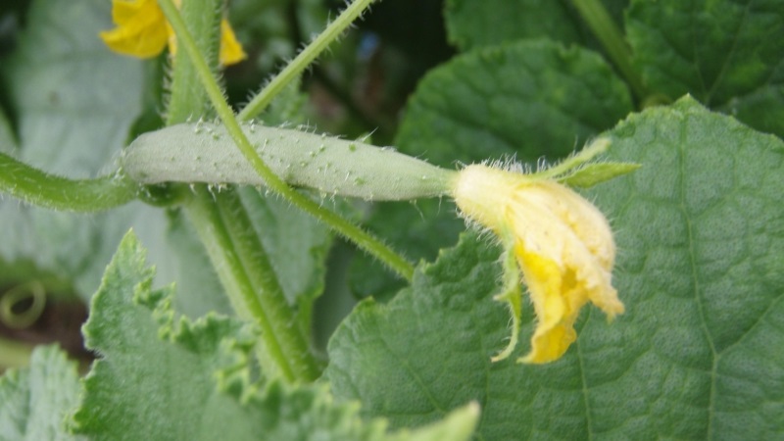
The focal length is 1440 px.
Q: Which one's nearer, the point at (559, 250) or the point at (20, 184)? Reply in plain English.
A: Of the point at (559, 250) and the point at (20, 184), nearest the camera position is the point at (559, 250).
Q: Between the point at (447, 375) and the point at (773, 24), how much farther out is the latter? Reply in plain English.
A: Measured from the camera, the point at (773, 24) sits behind the point at (447, 375) by 38 mm.
Q: What is the Euclidean distance between the pale green immature cucumber near (282, 160) and the cucumber flower near (543, 251)? Reply in plain English.
A: The distance from the pale green immature cucumber near (282, 160) to the cucumber flower near (543, 251) is 48 mm.
Q: What's the spatial distance between the point at (447, 375) and the point at (773, 24)? Reply in plain English.
A: Between the point at (447, 375) and the point at (773, 24), the distance is 96 mm.
Q: Estimate the distance that separates the point at (20, 184) and the point at (559, 250). Reply in plain English.
A: The estimated distance from the point at (559, 250) to the point at (20, 184) is 93 mm.
Q: What's the camera depth reading for the cucumber flower near (543, 251)? Reply in plain English.
A: The cucumber flower near (543, 251) is at a depth of 207 mm.
Q: Tell me the distance between the camera and the pale green immature cucumber near (282, 160). Reply in plain English.
A: The pale green immature cucumber near (282, 160) sits 231 mm from the camera.
